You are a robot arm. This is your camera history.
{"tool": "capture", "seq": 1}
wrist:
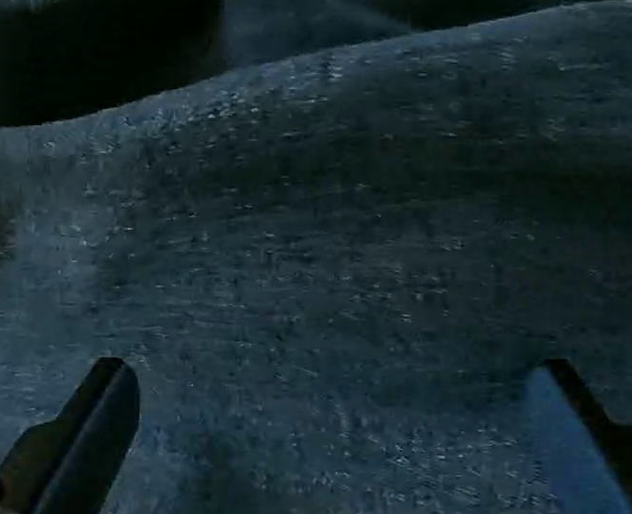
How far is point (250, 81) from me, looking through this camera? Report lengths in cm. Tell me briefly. Estimated at 10.7 cm.
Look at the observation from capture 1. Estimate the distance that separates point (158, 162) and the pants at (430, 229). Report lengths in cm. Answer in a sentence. My estimate is 5.7 cm.
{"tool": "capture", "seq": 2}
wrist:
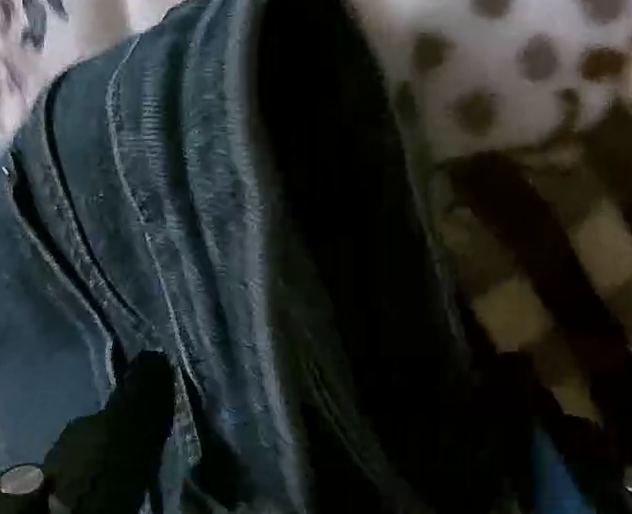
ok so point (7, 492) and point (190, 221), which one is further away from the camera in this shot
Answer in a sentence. It's point (190, 221).
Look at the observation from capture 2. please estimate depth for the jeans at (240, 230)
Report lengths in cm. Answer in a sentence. Its depth is about 9.5 cm.
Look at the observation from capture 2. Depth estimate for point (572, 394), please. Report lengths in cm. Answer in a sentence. It's about 12.8 cm away.
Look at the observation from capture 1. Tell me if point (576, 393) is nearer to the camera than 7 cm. No
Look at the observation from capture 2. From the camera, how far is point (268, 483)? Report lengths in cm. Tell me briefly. About 10.4 cm.
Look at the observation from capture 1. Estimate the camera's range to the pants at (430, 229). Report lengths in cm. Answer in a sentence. It's about 11.2 cm away.
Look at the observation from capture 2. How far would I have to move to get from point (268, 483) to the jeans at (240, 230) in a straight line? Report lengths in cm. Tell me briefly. Estimated: 4.8 cm.
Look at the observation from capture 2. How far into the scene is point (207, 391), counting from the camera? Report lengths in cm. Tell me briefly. Looks like 10.9 cm.
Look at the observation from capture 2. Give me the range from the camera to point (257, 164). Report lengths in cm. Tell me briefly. About 9.2 cm from the camera.
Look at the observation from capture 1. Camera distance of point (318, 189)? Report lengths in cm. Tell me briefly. Somewhere near 11.3 cm.
